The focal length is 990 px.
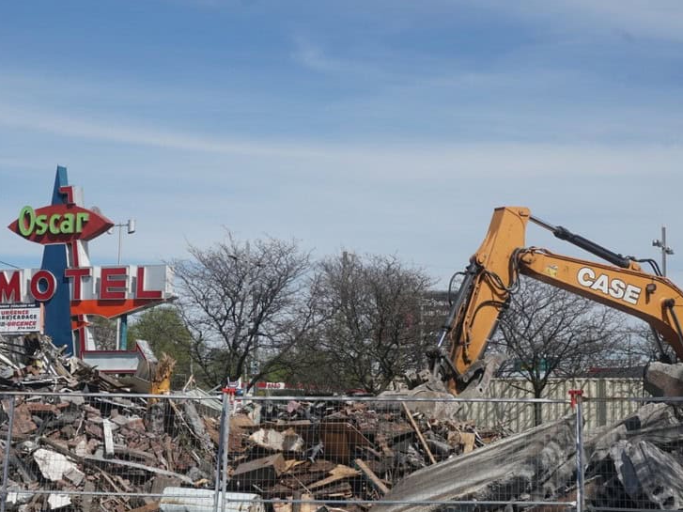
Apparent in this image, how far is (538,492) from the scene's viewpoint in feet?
35.5

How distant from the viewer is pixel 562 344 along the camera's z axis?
38.0 meters

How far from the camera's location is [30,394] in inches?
460

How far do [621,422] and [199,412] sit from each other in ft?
24.9

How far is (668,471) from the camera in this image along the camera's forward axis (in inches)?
407

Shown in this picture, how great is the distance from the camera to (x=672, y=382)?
14663mm

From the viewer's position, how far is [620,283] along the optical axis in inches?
701

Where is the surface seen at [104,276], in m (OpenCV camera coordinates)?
(-8.19, 0.72, 34.06)

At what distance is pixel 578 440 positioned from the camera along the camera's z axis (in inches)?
403

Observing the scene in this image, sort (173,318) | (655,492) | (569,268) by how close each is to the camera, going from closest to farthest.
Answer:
(655,492)
(569,268)
(173,318)

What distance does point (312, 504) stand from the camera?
37.6 feet

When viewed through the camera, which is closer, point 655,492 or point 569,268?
point 655,492

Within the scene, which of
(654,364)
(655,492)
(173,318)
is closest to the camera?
(655,492)

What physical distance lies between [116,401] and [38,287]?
60.8 feet

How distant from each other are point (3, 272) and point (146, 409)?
20.7 metres

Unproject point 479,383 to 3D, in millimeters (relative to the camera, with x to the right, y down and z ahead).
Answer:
(2363, 2187, 16968)

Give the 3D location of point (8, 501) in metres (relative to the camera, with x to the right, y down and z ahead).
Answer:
(-4.25, 3.13, 12.57)

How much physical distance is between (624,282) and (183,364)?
28.7 metres

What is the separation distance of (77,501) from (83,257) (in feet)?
74.0

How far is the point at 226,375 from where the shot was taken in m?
37.9

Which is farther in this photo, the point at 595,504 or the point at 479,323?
the point at 479,323

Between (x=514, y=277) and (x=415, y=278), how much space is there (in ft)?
74.2

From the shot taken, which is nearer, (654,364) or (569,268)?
(654,364)
